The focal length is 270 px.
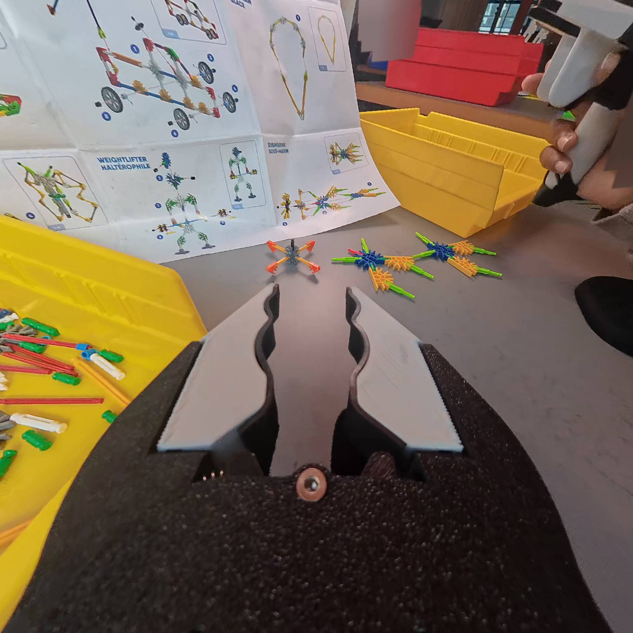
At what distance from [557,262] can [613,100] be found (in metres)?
0.20

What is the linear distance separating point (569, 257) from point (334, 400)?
41.6cm

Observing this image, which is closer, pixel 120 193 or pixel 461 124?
pixel 120 193

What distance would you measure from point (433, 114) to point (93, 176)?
0.58m

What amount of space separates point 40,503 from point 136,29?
371mm

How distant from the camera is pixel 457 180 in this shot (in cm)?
36.0

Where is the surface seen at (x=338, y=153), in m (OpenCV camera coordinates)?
(0.033, -0.248, 0.405)

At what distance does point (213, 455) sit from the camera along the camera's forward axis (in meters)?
0.06

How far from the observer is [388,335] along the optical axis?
0.326 feet

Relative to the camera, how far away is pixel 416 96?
60.6 centimetres

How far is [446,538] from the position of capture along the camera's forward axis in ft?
0.15

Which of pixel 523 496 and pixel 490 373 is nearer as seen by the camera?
pixel 523 496

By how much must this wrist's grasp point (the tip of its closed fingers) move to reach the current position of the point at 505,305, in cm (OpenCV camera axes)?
(21.1, 0.2, 14.4)

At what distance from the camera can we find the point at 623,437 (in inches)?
7.83

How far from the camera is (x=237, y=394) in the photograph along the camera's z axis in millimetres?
75

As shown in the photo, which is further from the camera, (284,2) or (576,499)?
(284,2)

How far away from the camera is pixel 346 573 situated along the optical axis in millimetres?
41

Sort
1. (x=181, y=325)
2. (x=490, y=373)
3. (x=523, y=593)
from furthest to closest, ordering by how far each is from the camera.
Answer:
(x=490, y=373), (x=181, y=325), (x=523, y=593)

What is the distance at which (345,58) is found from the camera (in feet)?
1.24

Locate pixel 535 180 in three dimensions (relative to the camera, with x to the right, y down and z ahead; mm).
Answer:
(368, -229, 446)

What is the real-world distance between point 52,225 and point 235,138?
0.22 m

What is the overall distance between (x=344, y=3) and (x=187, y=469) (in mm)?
634

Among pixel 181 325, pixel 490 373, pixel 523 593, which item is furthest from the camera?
pixel 490 373

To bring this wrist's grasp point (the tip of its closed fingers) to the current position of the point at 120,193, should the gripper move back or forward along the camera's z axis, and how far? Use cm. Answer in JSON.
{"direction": "forward", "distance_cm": 14.1}

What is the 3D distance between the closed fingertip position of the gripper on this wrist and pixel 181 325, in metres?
0.08

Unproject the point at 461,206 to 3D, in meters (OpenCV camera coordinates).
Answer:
(0.203, -0.155, 0.373)

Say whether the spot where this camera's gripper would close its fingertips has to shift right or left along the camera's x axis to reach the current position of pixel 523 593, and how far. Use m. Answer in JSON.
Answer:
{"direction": "right", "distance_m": 0.031}
